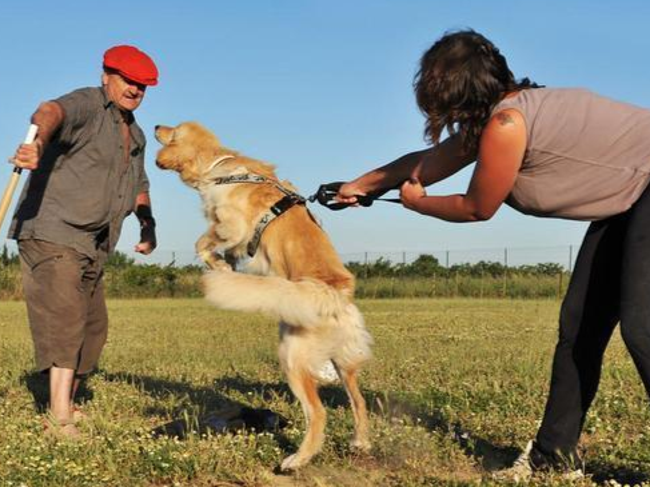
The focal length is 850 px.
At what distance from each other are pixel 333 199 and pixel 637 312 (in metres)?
2.14

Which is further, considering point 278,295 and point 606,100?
point 278,295

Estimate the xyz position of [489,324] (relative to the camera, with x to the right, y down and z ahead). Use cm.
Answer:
(302, 150, 1557)

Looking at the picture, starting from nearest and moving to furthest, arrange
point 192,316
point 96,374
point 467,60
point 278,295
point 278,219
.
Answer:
point 467,60 → point 278,295 → point 278,219 → point 96,374 → point 192,316

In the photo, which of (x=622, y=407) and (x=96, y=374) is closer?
(x=622, y=407)

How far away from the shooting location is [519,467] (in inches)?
169

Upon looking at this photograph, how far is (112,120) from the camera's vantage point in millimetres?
6019

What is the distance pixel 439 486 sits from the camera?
3.98 m

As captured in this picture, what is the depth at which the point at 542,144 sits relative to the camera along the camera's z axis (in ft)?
12.0

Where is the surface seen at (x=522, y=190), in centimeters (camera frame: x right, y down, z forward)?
(89, -24, 381)

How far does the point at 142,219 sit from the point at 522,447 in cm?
338

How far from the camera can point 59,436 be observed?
17.2 feet

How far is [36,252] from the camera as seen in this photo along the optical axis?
5.78m

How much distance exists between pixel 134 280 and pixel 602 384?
92.6ft

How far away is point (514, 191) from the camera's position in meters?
3.85

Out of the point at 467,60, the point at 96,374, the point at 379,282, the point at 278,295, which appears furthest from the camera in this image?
the point at 379,282

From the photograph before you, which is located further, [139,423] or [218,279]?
[139,423]

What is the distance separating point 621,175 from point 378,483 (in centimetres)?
191

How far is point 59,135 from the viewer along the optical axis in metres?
5.63

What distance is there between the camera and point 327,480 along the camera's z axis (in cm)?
438

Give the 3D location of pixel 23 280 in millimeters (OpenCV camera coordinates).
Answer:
(-2061, 256, 5930)

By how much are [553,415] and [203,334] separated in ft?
31.9

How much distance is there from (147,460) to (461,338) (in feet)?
26.7
